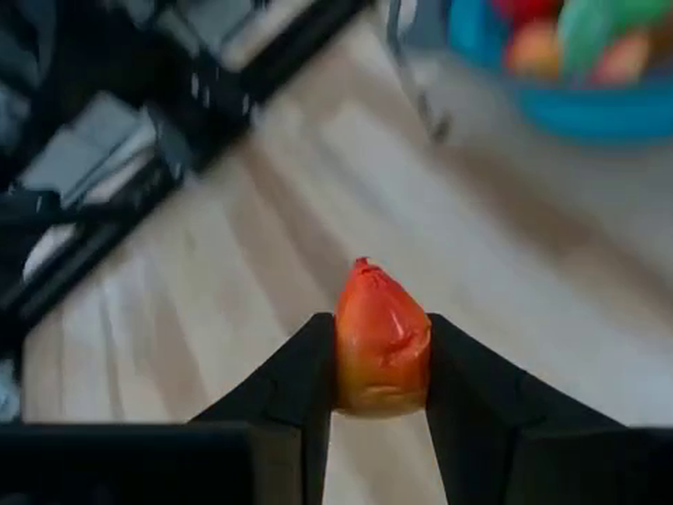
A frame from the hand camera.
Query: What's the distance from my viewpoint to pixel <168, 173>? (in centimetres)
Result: 53.6 centimetres
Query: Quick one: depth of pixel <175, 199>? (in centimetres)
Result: 54.0 centimetres
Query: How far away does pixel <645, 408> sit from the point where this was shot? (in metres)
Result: 0.228 metres
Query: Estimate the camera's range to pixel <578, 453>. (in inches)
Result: 1.8 inches
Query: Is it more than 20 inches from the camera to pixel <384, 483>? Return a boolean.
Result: false
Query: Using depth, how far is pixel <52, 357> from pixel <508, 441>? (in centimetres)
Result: 59.0 centimetres
